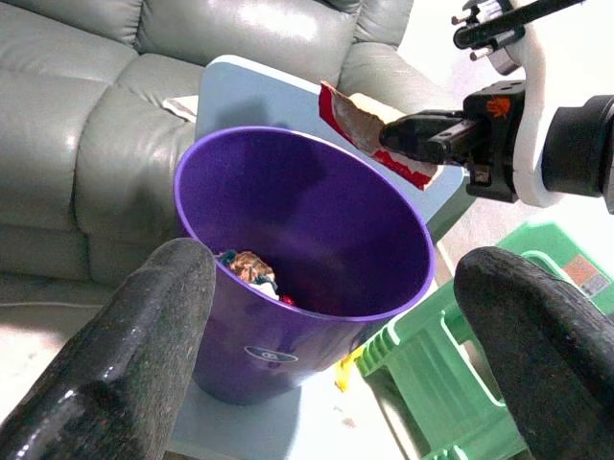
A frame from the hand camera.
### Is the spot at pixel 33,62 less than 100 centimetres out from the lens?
yes

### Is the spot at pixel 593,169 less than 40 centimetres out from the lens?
yes

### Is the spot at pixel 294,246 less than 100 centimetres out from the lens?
yes

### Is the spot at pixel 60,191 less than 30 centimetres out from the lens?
no

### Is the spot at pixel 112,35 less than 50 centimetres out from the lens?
no

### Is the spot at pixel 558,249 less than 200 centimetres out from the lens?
yes

